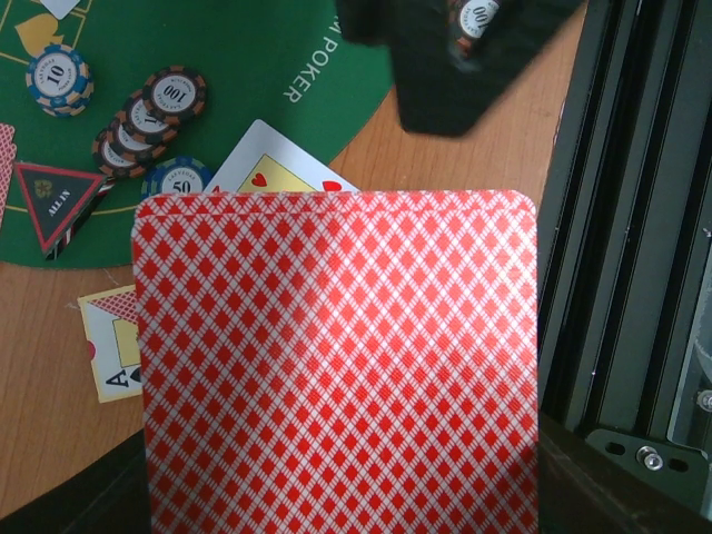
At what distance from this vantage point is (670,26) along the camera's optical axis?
263 mm

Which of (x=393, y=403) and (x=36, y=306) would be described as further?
(x=36, y=306)

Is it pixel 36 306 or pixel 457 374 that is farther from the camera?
pixel 36 306

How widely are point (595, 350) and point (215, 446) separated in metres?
0.259

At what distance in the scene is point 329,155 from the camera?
0.890 feet

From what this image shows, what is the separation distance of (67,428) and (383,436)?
29.2cm

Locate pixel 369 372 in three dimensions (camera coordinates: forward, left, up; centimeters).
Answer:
(6.9, -0.3, -1.6)

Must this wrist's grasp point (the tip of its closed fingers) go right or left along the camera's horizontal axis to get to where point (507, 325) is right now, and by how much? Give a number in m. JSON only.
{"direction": "right", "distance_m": 0.025}

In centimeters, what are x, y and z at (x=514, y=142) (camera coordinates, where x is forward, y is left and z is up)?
(26.5, -10.0, 7.7)

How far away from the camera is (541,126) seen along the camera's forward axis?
0.265 metres

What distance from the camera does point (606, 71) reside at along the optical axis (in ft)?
0.897

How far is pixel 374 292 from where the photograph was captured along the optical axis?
6.9 centimetres

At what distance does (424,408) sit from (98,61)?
32.2 centimetres

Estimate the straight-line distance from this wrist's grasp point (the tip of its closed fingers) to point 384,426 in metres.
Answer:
0.028

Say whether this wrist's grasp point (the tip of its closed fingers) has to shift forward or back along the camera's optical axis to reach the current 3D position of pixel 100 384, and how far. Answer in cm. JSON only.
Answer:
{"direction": "forward", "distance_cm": 16.1}

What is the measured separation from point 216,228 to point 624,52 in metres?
0.311

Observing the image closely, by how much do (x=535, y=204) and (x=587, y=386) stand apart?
115 millimetres

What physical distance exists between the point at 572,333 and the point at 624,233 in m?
0.069

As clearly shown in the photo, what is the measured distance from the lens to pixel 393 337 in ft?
0.227

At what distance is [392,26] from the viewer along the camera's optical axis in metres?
0.072

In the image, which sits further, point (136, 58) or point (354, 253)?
point (136, 58)

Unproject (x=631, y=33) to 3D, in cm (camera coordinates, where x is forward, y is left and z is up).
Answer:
(27.1, -17.6, 14.8)

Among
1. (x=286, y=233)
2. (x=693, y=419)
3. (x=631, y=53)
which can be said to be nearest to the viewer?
(x=286, y=233)

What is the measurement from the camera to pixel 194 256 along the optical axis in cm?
6.6

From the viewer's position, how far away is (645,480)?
9.61 inches

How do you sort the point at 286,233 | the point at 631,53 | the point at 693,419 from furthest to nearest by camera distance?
1. the point at 631,53
2. the point at 693,419
3. the point at 286,233

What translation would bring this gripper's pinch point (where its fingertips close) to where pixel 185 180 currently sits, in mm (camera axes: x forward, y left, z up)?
(171, 103, 89)
